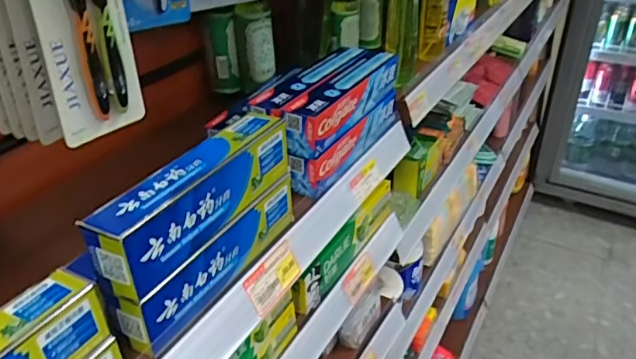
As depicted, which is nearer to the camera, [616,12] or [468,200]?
[468,200]

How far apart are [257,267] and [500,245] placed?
223.3cm

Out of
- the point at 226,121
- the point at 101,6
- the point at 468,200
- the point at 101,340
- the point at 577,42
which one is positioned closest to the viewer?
the point at 101,340

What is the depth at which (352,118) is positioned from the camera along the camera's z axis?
581 millimetres

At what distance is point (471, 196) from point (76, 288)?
1.20 meters

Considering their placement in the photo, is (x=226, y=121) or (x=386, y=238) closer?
(x=226, y=121)

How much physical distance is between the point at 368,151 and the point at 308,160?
0.13 meters

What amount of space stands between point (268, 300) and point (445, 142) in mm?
675

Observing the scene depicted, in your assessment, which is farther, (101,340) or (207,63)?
(207,63)

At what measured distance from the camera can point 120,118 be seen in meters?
0.42

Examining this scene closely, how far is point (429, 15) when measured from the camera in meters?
0.80

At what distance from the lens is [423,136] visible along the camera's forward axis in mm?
961

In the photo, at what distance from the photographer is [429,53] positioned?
2.727ft

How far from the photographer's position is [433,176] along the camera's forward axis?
0.98 meters

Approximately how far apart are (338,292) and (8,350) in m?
0.43

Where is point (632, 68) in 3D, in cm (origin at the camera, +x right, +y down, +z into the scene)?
(150.6, -52.9, 253.7)

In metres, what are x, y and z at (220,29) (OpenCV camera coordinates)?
(-0.134, -0.205, 0.727)

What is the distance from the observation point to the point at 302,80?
58.4cm

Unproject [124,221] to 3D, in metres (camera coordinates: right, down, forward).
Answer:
(-0.124, 0.027, 0.341)

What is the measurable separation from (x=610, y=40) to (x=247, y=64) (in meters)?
2.18

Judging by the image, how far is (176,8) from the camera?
59.3 centimetres

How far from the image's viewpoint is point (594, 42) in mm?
2393

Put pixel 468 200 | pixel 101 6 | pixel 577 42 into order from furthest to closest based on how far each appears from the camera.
1. pixel 577 42
2. pixel 468 200
3. pixel 101 6
